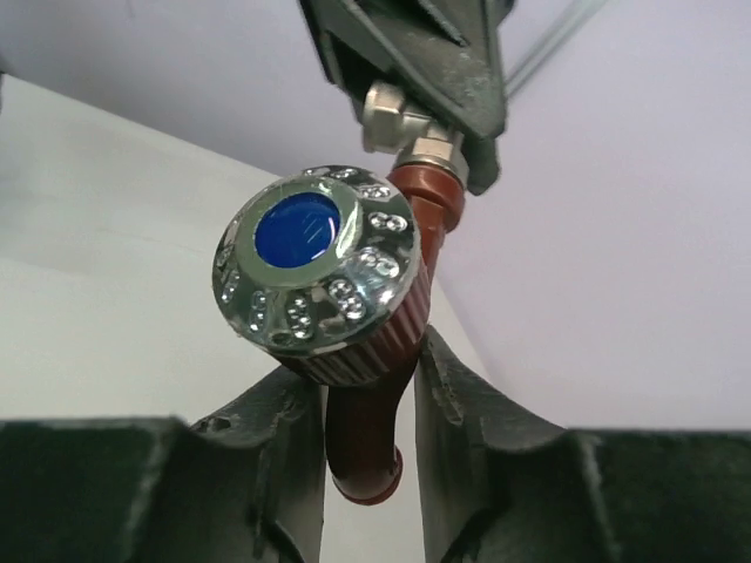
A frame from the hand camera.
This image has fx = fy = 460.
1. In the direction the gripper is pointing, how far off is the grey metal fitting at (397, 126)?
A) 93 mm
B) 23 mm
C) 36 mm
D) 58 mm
D
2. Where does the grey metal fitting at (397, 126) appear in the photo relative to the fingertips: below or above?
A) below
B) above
B
